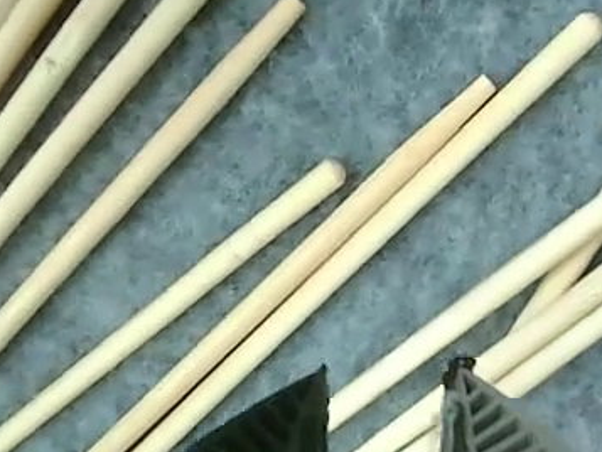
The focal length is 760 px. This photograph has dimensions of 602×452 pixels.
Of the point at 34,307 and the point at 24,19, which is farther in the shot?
the point at 34,307

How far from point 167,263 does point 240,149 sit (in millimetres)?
29

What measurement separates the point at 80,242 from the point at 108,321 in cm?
2.0

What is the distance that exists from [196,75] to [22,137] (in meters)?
0.035

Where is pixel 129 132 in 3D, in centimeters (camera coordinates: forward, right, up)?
(14.7, -3.2, 1.7)

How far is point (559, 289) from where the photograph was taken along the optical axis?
0.146m

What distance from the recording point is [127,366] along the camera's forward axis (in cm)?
16.7

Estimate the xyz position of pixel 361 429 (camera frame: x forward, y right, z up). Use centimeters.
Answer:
(16.5, 1.3, -4.5)

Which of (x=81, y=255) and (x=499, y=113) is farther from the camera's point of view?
(x=81, y=255)

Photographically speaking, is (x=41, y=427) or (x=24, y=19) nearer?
(x=24, y=19)

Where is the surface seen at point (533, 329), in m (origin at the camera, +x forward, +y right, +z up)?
(0.148, 0.046, -0.021)

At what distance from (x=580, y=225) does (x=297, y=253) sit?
0.178 ft

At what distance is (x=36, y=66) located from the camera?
0.141 meters

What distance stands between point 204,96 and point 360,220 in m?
0.036

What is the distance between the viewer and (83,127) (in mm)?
144

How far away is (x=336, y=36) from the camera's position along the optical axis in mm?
135

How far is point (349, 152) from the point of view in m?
0.143

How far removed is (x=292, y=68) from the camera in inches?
5.44

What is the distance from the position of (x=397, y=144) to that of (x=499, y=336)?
4.6 centimetres

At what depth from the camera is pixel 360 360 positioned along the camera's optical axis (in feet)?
0.522

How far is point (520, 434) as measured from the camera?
10.5cm

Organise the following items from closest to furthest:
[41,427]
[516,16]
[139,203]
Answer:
[516,16]
[139,203]
[41,427]

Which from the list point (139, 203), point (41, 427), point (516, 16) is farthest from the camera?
point (41, 427)
